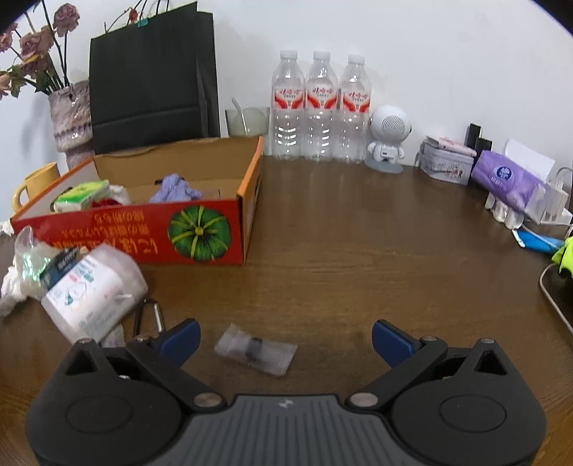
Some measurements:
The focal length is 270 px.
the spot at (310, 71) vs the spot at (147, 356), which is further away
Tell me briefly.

The spot at (310, 71), by depth.

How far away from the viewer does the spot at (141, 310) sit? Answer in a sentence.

I'd estimate 19.8 cm.

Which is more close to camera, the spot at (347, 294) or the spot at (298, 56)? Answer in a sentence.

The spot at (347, 294) is in front.

